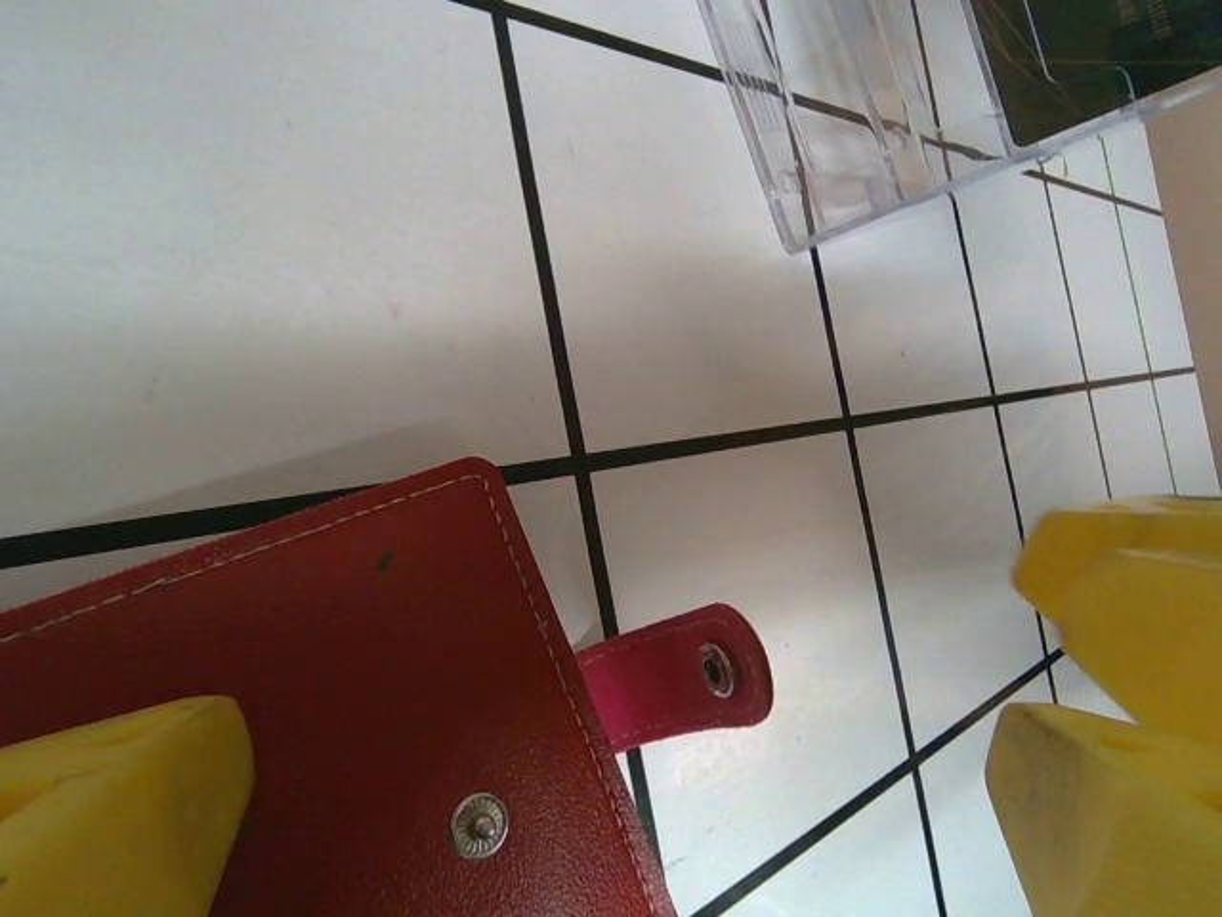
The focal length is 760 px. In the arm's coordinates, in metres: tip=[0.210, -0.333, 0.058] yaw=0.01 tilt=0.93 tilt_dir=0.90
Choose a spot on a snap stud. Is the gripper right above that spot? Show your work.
Snap stud: at (482, 828)
Where the gripper would land: (497, 716)
Error right in the picture ≈ -0.002 m
Error up in the picture ≈ -0.016 m
Picture right, in the arm's axes = (cos(yaw), sin(yaw)) = (cos(0.01), sin(0.01)) = (1.000, 0.010)
Picture up, in the arm's axes = (-sin(yaw), cos(yaw)) = (-0.010, 1.000)
Move = error right · picture right + error up · picture up = -0.002 · (1.000, 0.010) + (-0.016) · (-0.010, 1.000) = (-0.002, -0.016) m
Goal = tip + move = (0.210, -0.333) + (-0.002, -0.016) = (0.208, -0.349) m
Length of the move = √((-0.002)² + (-0.016)²) = 0.016 m
Lined up (within 0.02 m)? 0.016 < 0.02, so yes
